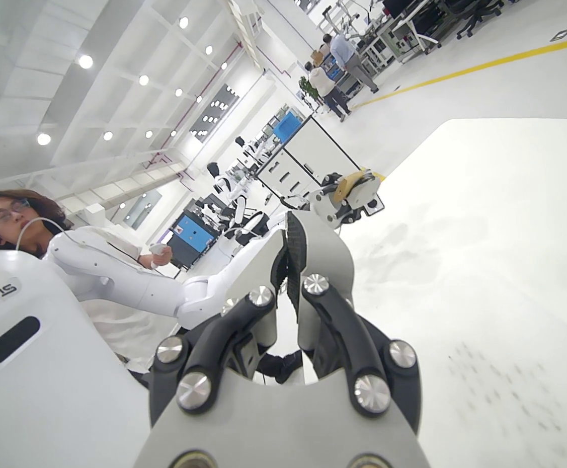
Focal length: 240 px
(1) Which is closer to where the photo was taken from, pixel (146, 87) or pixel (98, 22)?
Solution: pixel (98, 22)
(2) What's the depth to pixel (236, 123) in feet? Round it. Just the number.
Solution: 21
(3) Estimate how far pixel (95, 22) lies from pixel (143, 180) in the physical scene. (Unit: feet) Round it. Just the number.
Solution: 13
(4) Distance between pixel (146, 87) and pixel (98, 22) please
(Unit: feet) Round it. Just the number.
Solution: 6
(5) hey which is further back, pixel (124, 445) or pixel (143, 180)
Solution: pixel (143, 180)
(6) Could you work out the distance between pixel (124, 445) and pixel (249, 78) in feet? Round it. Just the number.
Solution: 25
